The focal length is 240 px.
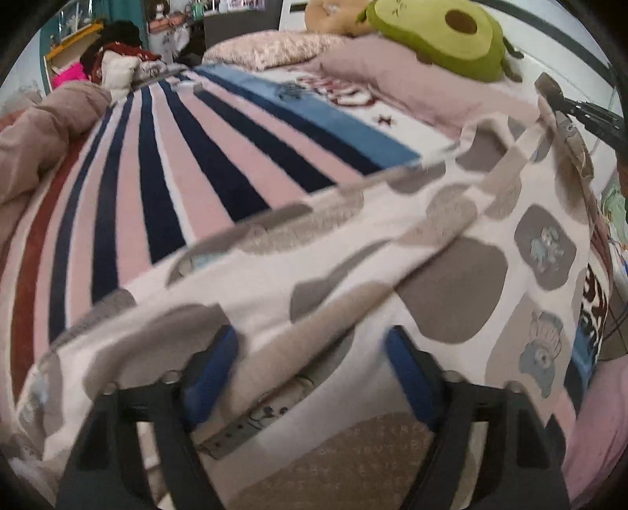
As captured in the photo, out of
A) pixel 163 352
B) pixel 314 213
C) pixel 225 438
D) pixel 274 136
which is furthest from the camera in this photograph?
pixel 274 136

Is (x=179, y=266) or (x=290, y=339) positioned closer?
(x=290, y=339)

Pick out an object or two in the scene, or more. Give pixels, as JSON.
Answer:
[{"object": "avocado plush", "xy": [439, 35]}]

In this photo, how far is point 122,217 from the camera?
0.184 m

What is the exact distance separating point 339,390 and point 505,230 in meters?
0.206

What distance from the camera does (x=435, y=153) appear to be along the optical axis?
25.4 centimetres

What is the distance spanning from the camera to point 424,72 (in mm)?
306

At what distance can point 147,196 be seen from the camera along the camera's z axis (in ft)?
0.660

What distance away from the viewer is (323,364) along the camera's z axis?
0.117 m

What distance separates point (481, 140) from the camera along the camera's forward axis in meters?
0.239

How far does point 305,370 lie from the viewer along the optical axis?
0.115 m

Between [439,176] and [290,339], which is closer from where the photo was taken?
[290,339]

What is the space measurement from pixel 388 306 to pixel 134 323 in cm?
16.1

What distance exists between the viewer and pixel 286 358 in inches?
4.38

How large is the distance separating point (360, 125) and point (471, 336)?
29.1 centimetres

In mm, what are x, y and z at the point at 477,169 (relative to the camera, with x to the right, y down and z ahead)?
(201, -115, 226)

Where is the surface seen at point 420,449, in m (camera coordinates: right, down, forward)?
(0.056, 0.096, 0.087)

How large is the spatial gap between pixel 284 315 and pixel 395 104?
1.276 ft
